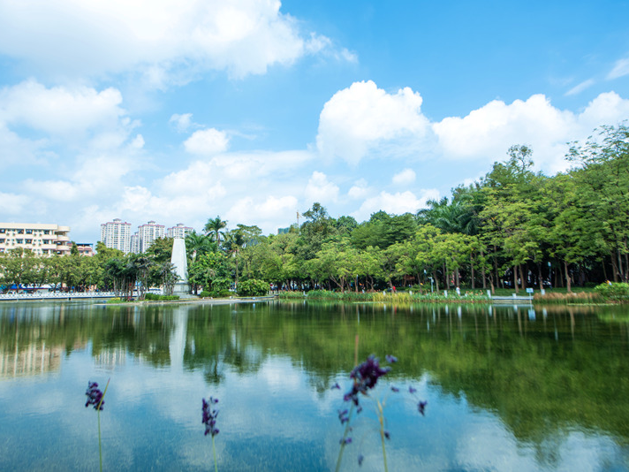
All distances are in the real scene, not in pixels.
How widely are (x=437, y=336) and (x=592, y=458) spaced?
8.65 meters

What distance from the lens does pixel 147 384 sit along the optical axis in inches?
292

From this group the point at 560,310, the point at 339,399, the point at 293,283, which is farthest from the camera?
the point at 293,283

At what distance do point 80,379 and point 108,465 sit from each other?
4280mm

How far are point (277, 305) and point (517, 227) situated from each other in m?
21.1

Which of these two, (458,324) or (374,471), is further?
(458,324)

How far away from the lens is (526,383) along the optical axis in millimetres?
7084

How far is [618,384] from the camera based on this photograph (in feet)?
22.5

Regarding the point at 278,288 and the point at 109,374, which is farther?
the point at 278,288

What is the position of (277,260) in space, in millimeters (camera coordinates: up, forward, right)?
(-3156, 52080, -4730)

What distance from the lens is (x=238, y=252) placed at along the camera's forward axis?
51.5 meters

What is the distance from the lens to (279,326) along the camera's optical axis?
1683 cm

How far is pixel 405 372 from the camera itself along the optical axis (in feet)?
26.0

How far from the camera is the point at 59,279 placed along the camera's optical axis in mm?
67378

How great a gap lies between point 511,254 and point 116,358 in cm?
3216

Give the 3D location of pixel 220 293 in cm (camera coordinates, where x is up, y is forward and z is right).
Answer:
(-646, 4482, -1046)

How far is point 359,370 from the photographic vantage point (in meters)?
2.40

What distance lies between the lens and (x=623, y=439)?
4.78 meters

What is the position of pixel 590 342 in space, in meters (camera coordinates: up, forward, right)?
(-2.83, 10.89, 7.34)

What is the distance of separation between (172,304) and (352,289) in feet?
81.4

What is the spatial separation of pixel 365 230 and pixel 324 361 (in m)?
43.6

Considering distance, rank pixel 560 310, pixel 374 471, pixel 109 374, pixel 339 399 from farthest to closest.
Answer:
pixel 560 310 → pixel 109 374 → pixel 339 399 → pixel 374 471

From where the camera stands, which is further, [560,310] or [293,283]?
[293,283]
